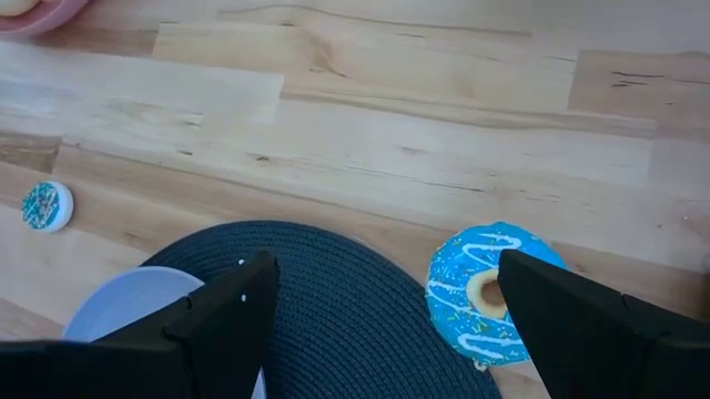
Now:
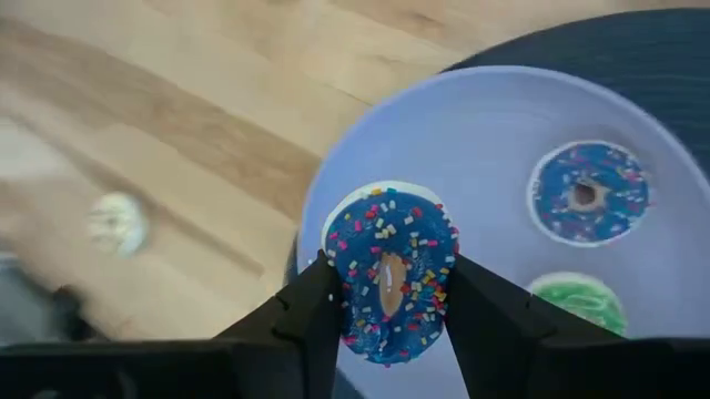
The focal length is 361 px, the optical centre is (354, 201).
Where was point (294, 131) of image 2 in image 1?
[65, 316]
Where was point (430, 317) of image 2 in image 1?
moved
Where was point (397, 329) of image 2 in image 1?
out of view
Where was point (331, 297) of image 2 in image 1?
on the gripper
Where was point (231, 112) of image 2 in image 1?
[25, 309]
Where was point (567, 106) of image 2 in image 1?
[183, 285]
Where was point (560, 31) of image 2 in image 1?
[189, 239]
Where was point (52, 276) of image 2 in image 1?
out of view
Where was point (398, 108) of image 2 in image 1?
[101, 298]
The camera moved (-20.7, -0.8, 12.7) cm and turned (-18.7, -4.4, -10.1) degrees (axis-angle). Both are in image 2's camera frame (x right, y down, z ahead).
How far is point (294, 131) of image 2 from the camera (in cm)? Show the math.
Same point in image 1: (65, 316)
Lens distortion: small
Without the rotation = (65, 316) rotated by (18.7, 4.4, 10.1) degrees = (110, 147)
Disparity in x = 110 - 294 = -184 px
Pixels from centre = 110 - 354 = -244 px
Depth = (focal length * move right - pixels from centre * move ahead) / disparity = (361 * (-20.7) - (-244) * 12.7) / (-184) = (-7472.7 - (-3098.8)) / (-184) = -4373.9 / (-184) = 23.8 cm
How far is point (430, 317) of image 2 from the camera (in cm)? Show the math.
Same point in image 1: it moved, so can't triangulate
Depth ~ 9.2 cm
